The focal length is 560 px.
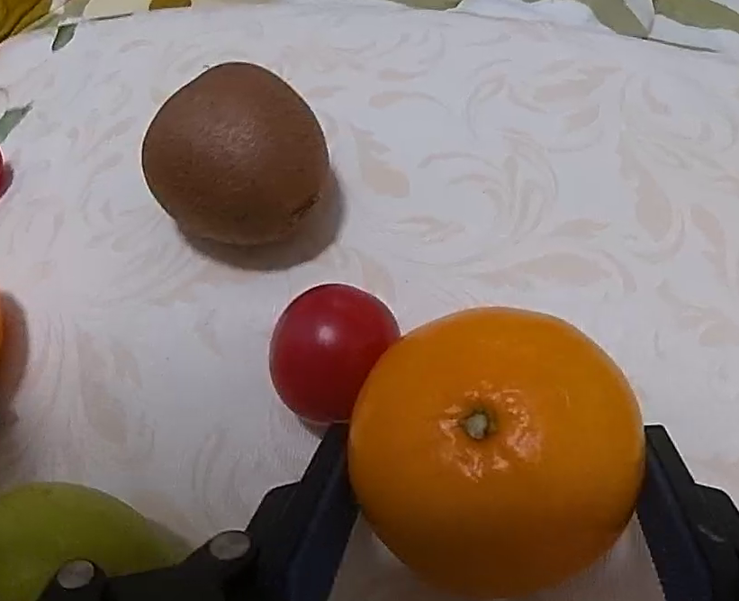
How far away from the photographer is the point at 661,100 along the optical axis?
184 mm

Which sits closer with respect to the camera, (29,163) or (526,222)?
(526,222)

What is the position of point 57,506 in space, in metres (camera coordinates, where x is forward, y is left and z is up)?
(0.097, 0.068, -0.041)

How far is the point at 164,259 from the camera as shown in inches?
6.81

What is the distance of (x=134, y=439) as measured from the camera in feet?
0.473

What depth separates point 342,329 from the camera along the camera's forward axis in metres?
0.124

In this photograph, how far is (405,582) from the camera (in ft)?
0.386

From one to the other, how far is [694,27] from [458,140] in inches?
21.48

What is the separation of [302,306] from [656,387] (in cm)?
9.4

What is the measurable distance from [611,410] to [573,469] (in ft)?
0.046

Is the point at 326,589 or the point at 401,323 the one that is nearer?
the point at 326,589

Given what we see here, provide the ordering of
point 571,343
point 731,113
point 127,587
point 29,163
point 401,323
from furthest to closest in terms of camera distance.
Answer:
point 29,163 > point 731,113 > point 401,323 > point 571,343 > point 127,587

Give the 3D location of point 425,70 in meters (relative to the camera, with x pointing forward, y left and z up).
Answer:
(0.203, -0.019, 0.090)

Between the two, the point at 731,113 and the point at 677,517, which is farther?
the point at 731,113

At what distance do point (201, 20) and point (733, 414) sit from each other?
0.283m

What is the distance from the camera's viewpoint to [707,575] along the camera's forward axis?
0.205 feet

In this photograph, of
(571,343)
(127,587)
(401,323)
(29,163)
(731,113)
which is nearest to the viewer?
(127,587)

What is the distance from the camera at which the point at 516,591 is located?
90 millimetres

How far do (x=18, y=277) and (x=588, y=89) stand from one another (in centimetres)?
23.0

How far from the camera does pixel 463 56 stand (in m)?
0.206

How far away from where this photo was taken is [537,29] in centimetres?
21.2

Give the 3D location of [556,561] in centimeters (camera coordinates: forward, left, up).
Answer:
(8.5, -3.1, -4.6)
